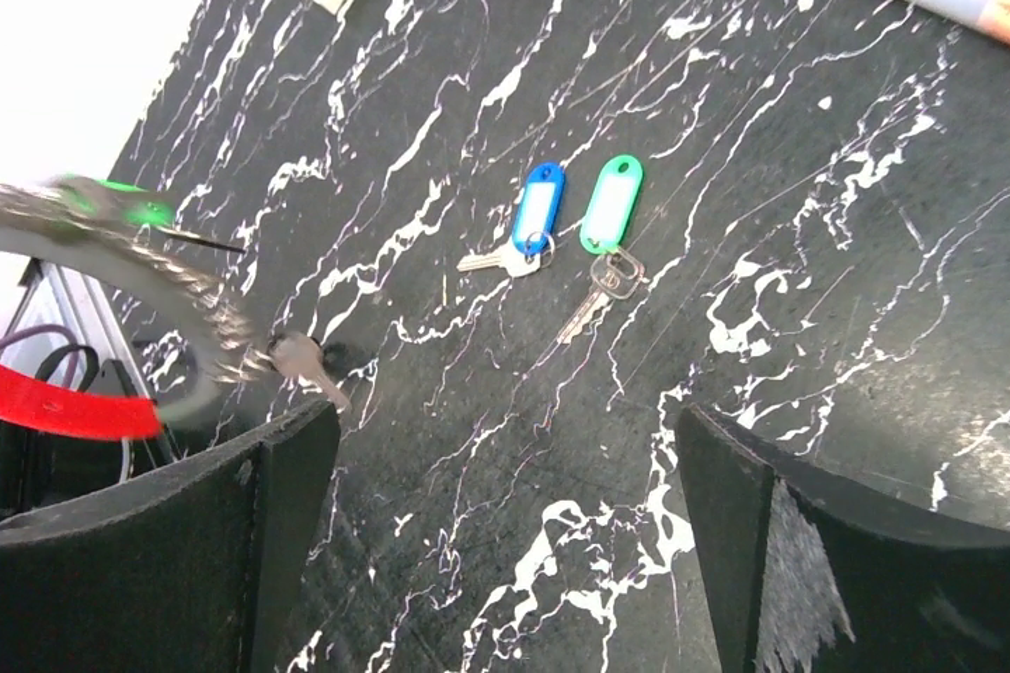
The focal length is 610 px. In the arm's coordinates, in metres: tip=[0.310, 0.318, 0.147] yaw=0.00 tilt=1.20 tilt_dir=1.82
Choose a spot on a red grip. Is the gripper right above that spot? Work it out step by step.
Red grip: pixel (37, 405)
Where the gripper would land: (675, 450)
Offset right in the picture ≈ -0.191 m
Offset up in the picture ≈ 0.015 m
Picture right, in the arm's axes = (cos(yaw), sin(yaw)) = (cos(0.00), sin(0.00)) = (1.000, 0.000)
Picture up, in the arm's axes = (-sin(yaw), cos(yaw)) = (0.000, 1.000)
Move = offset right × picture right + offset up × picture up = -0.191 × (1.000, 0.000) + 0.015 × (0.000, 1.000) = (-0.191, 0.015) m
New position = tip + move = (0.310, 0.318) + (-0.191, 0.015) = (0.119, 0.333) m
Distance to move = √((-0.191)² + 0.015²) = 0.192 m
Lined up (within 0.02 m)? 0.192 ≥ 0.02, so no
